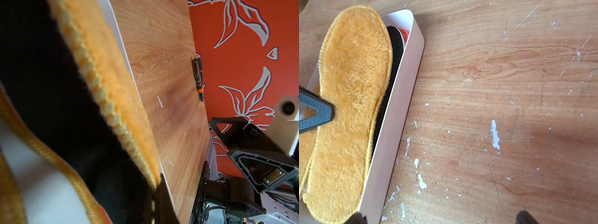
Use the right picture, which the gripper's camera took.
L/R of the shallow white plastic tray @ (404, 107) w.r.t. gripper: left
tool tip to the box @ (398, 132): 0.157 meters
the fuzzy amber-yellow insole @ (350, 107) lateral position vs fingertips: left by 0.101 meters
